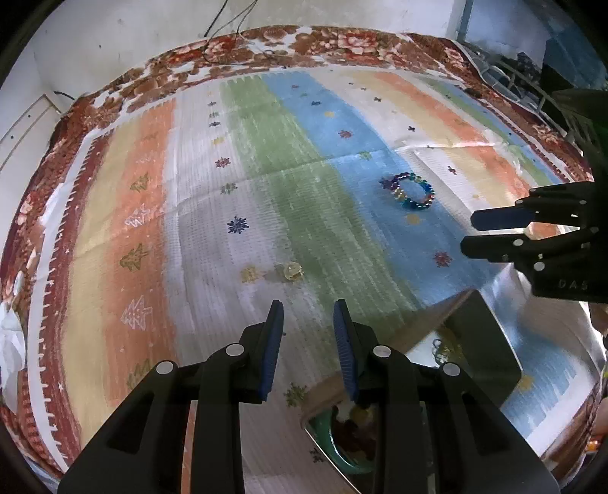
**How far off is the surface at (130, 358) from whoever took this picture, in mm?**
Around 158 millimeters.

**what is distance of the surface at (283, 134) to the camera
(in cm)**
32.7 centimeters.

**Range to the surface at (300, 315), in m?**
The surface at (300, 315) sits about 0.198 meters away.

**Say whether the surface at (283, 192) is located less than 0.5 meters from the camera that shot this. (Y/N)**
Y

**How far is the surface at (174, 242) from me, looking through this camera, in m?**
0.228 meters from the camera.

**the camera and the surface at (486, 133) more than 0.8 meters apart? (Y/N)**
N

